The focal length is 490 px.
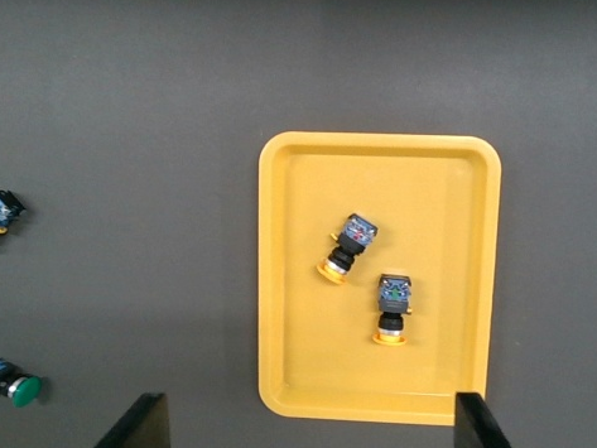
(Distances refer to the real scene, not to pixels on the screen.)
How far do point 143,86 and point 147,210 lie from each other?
0.481 ft

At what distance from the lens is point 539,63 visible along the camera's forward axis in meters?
0.52

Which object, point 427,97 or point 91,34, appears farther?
point 91,34

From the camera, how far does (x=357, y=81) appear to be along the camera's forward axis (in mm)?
555

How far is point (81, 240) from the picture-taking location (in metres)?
0.63

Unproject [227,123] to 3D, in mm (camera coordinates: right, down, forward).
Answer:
(-82, -118, 583)

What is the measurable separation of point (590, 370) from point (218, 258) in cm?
46.5

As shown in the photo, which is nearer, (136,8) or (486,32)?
(486,32)

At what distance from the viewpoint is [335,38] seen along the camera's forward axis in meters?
0.55

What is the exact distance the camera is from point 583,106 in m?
0.52

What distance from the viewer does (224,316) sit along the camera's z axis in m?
0.61

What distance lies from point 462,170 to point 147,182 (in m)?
0.37

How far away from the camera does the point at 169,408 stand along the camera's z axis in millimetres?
635

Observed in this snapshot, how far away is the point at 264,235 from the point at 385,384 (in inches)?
9.24

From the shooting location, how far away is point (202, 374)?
623mm

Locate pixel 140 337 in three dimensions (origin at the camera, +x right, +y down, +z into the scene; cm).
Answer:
(-19.9, 14.5, 63.0)

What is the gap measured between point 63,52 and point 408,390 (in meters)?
0.58

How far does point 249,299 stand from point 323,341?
0.342 ft

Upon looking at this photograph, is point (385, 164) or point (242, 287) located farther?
point (242, 287)

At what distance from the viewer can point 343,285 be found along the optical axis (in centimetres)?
58.0

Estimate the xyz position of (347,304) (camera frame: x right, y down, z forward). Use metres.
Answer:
(0.059, 0.097, 0.582)
